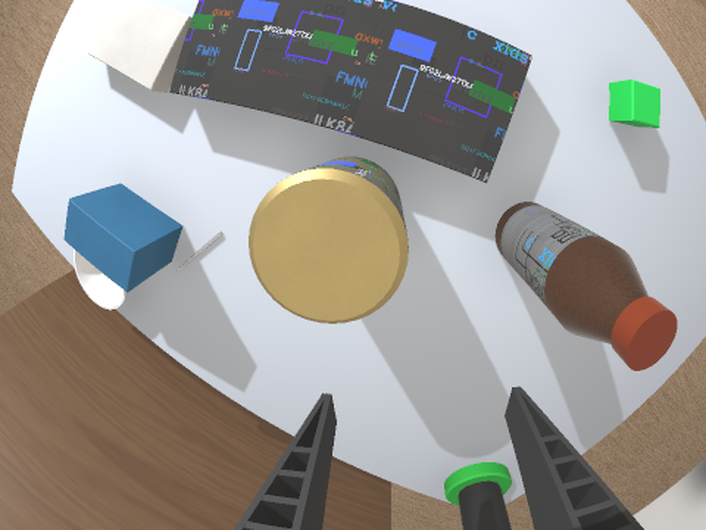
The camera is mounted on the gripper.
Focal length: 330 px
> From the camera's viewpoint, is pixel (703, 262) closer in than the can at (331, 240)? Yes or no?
no
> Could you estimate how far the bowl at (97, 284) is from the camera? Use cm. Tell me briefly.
Somewhere near 29.0 cm.
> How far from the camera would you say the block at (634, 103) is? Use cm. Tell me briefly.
Around 16.0 cm.
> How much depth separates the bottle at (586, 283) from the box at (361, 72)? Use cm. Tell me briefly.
Just about 5.9 cm.
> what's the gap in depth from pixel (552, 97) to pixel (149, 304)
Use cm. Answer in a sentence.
That's about 10.4 cm.
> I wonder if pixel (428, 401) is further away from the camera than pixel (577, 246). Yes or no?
yes
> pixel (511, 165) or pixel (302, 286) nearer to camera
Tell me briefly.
Pixel (302, 286), it seems.
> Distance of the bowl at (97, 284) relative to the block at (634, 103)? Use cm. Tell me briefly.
Roughly 51.6 cm in a straight line.
